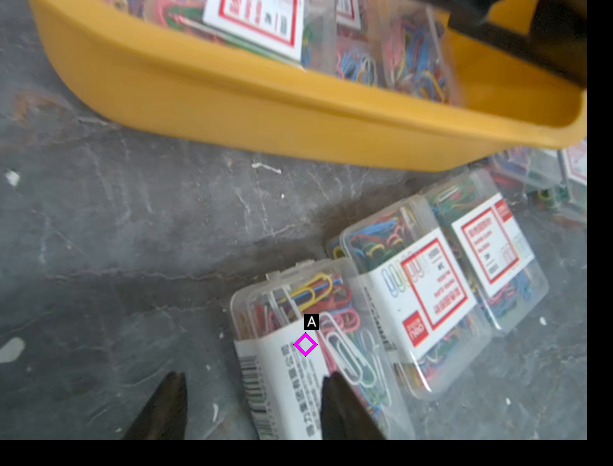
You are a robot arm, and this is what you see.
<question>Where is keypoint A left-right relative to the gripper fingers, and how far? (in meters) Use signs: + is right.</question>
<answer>0.017</answer>
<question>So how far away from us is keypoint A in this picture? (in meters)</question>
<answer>0.123</answer>
